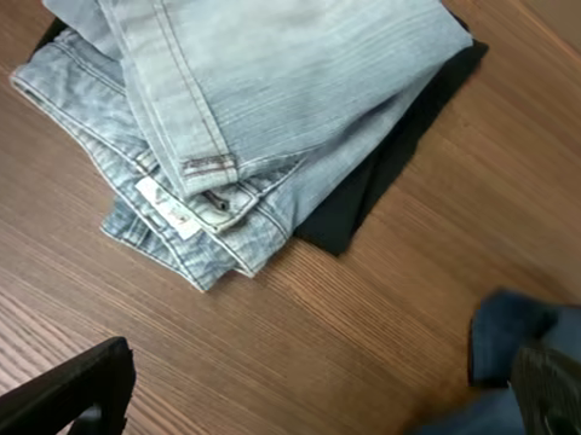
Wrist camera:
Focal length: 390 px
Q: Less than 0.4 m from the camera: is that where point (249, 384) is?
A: Yes.
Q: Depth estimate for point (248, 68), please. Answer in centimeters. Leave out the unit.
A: 27.4
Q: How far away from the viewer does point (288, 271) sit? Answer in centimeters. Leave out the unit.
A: 33.1
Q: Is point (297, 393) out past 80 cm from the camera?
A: No.
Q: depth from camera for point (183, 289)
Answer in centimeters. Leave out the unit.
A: 32.1
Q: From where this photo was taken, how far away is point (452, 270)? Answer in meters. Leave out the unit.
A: 0.345
